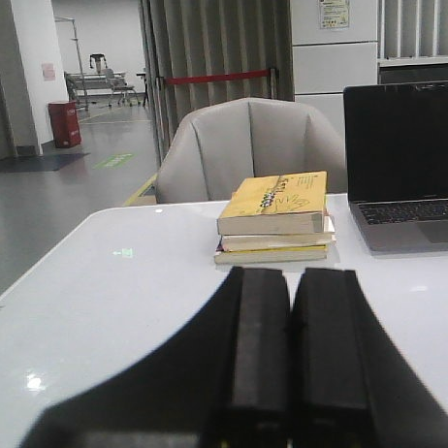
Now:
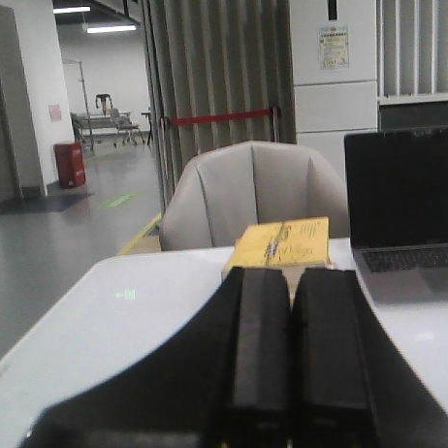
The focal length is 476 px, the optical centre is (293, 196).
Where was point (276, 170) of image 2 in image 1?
[274, 126]
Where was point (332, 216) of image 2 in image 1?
[329, 171]
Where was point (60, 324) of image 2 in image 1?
[55, 269]
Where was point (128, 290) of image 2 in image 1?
[123, 239]
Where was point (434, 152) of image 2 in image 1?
[436, 105]
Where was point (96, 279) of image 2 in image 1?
[91, 229]
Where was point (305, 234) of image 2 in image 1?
[302, 186]
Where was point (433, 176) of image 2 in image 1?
[434, 130]
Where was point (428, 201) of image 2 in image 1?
[427, 154]
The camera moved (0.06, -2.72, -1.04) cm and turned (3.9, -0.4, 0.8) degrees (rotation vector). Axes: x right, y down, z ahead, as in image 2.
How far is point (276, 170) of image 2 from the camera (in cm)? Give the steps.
Match in image 1: (274, 126)
Lens distortion: small
With the camera's turn undone = (274, 126) rotated by (-3.9, 0.4, -0.8) degrees = (277, 159)
Disparity in y = 159 - 170 = -11 px
Pixels from centre = 159 - 196 = -37 px
Depth = (focal length * move down - pixels from centre * move ahead) / disparity = (476 * (-2.72) - (-37) * (-1.04)) / (-11) = (-1294.72 - 38.48) / (-11) = -1333.2 / (-11) = 121.2 cm
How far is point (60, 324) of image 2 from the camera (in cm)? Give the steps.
Match in image 1: (55, 269)
Lens distortion: small
With the camera's turn undone = (55, 269) rotated by (-3.9, 0.4, -0.8) degrees = (57, 306)
Disparity in y = 306 - 324 = -18 px
Pixels from centre = 306 - 196 = 110 px
Depth = (focal length * move down - pixels from centre * move ahead) / disparity = (476 * (-2.72) - 110 * (-1.04)) / (-18) = (-1294.72 - (-114.4)) / (-18) = -1180.32 / (-18) = 65.6 cm
